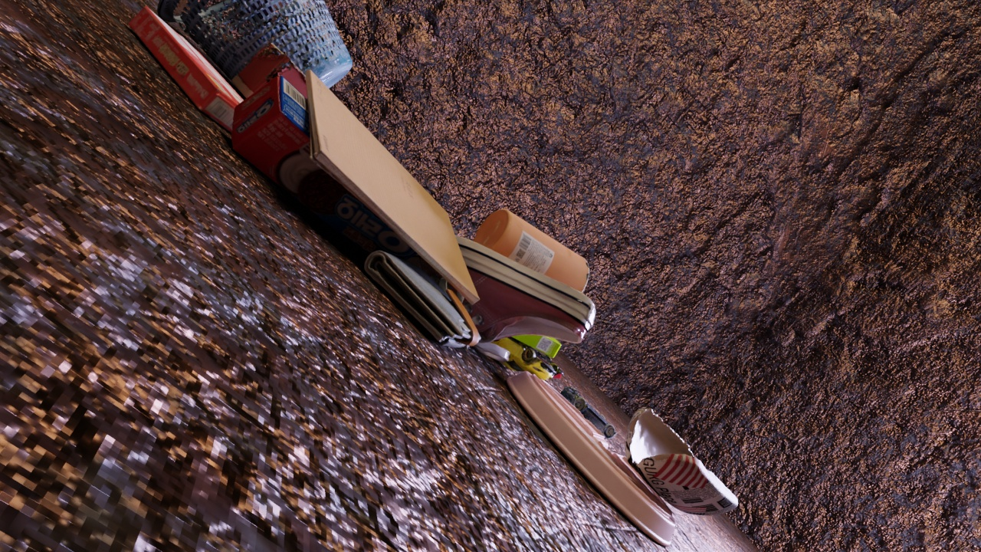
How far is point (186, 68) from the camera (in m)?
0.635
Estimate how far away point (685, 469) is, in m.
0.679
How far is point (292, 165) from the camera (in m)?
0.608
